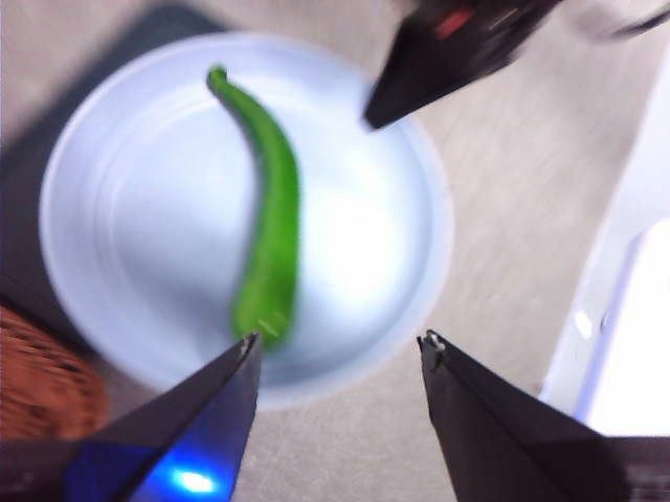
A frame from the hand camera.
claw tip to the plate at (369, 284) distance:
8.4 in
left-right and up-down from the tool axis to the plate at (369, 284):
0.7 in right, 2.8 in down
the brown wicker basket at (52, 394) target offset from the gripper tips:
6.3 in left, 3.8 in down, 4.2 in forward
